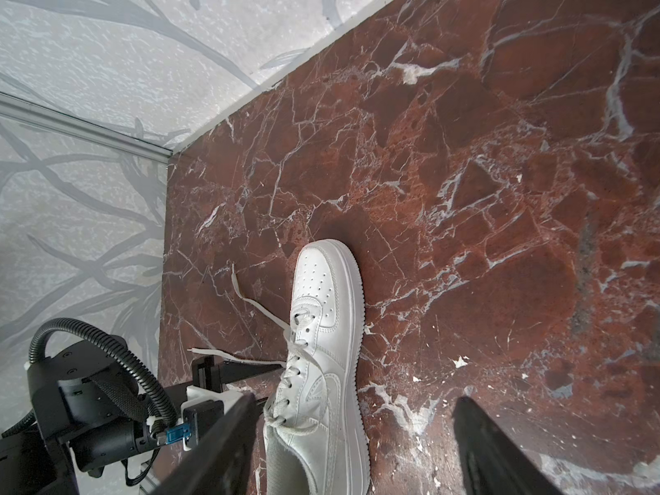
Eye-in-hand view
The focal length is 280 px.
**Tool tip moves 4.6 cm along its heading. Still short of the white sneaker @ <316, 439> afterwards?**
Yes.

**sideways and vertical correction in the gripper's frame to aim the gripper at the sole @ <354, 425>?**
Right: 0.6 cm and down: 21.2 cm.

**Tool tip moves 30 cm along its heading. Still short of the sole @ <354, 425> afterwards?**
No.

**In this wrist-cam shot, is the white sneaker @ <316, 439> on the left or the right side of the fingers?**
Left.

